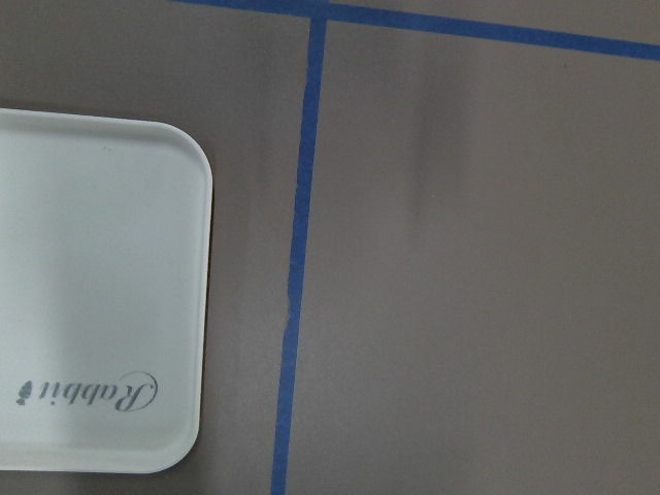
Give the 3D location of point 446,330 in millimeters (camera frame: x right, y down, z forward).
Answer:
(80, 59, 329)

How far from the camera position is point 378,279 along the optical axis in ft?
1.051

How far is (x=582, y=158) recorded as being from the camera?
321mm

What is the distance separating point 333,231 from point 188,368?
0.433 feet

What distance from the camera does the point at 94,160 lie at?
291 millimetres

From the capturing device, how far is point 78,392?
12.18 inches

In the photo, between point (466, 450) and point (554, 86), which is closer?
point (554, 86)

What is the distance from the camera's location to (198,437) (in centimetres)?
32.4

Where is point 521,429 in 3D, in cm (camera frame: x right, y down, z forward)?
(13.9, 13.3, 34.5)

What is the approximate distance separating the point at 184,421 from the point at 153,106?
8.08 inches

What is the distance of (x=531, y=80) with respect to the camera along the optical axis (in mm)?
311

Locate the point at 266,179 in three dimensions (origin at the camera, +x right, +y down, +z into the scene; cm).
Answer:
(-4.1, -4.2, 30.5)

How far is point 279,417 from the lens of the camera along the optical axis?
1.073 ft

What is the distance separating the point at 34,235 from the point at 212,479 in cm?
19.9

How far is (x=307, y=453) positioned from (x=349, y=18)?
0.953ft

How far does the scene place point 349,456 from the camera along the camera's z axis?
0.335m

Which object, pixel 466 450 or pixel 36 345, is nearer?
pixel 36 345

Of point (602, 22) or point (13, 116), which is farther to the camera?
point (602, 22)

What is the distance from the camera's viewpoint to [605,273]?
33.4cm

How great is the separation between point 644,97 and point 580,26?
0.066 m

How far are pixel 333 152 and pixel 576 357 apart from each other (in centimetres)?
22.7
